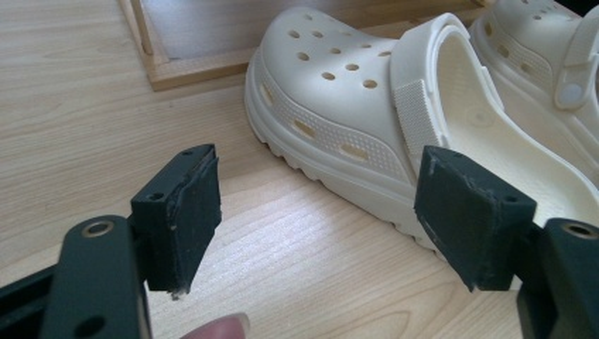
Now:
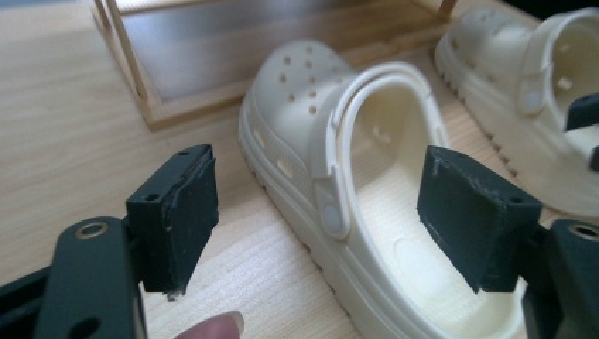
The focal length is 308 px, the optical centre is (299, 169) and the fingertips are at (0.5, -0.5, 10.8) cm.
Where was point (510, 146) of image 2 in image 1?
[541, 140]
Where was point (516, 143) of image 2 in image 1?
[548, 138]
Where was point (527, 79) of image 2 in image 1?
[569, 70]
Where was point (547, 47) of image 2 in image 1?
[597, 34]
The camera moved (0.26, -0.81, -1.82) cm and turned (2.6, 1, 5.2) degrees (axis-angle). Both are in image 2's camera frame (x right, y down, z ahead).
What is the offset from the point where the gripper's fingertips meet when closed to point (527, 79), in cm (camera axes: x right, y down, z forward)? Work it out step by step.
Match in image 1: (569, 70)
Lens distortion: small
Without the rotation = (569, 70) rotated by (-2.6, -1, -5.2) degrees = (547, 64)
Shift in x = 547 − 527 = 20 px
Pixels from centre = 547 − 299 = 248 px
Depth = (focal length × move right − pixels from centre × move ahead) / shift = (308 × 0.26 − 248 × (-1.82)) / 20 = (80.08 − (-451.36)) / 20 = 531.44 / 20 = 26.6 cm
Right of the camera ≈ 19.9 cm
Down from the camera ≈ -7.9 cm
From the fingertips = (right, down, depth) − fingertips = (19.9, -7.9, 26.6) − (0.5, -0.5, 10.8) = (19.4, -7.4, 15.8) cm
Between the fingers? no
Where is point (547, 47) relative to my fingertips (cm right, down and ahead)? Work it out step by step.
Match in image 1: (597, 34)
Lens distortion: small
Without the rotation = (597, 34) rotated by (-2.6, -1, -5.2) degrees = (569, 27)
Shift in x = 569 − 547 = 22 px
Pixels from centre = 569 − 299 = 270 px
Depth = (focal length × move right − pixels from centre × move ahead) / shift = (308 × 0.26 − 270 × (-1.82)) / 22 = (80.08 − (-491.4)) / 22 = 571.48 / 22 = 26.0 cm
Right of the camera ≈ 21.2 cm
Down from the camera ≈ -10.5 cm
From the fingertips = (right, down, depth) − fingertips = (21.2, -10.5, 26.0) − (0.5, -0.5, 10.8) = (20.7, -10.0, 15.2) cm
Between the fingers? no
